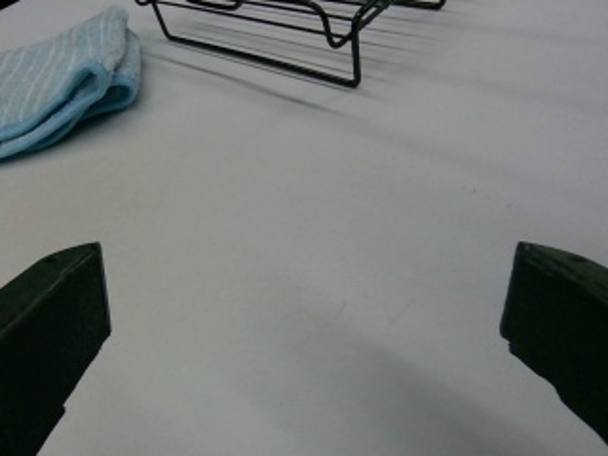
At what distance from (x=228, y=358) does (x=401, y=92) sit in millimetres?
181

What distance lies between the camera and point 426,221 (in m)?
0.18

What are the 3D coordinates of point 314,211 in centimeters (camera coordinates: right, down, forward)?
(0.4, -0.8, 19.6)

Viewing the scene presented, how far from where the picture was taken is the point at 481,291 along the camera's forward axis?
159mm

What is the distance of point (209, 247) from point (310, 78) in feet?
0.47

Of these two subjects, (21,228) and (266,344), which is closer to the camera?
(266,344)

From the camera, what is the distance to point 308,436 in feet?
0.44

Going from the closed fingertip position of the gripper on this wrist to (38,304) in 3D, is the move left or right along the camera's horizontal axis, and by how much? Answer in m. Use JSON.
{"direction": "left", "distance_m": 0.043}

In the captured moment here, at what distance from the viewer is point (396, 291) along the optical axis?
0.537ft

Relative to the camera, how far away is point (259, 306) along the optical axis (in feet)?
0.55

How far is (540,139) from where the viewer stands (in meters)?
0.21

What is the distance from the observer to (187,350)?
0.520 ft

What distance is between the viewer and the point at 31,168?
10.13 inches

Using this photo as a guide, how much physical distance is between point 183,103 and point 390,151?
148 millimetres

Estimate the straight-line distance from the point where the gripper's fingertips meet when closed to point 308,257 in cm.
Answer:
6.7

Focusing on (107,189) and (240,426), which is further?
(107,189)

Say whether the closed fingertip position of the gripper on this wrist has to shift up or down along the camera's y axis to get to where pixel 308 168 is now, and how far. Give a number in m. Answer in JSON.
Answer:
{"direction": "up", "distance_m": 0.038}

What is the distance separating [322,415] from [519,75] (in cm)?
21.3

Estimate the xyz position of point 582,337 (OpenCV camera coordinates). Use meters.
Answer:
(0.048, 0.019, 0.077)

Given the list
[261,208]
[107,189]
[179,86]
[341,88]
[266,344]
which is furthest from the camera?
[179,86]

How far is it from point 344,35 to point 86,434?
28.8 cm

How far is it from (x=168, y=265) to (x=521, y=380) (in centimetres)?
14.5

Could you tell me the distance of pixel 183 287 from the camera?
7.02 inches

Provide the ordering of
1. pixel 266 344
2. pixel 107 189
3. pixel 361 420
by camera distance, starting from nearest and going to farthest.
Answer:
pixel 361 420 < pixel 266 344 < pixel 107 189

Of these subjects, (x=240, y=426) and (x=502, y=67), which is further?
(x=502, y=67)

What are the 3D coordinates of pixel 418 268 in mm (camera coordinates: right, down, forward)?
(45, 16, 169)

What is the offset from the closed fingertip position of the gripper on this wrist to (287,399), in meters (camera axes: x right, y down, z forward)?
(-0.004, 0.053, 0.029)
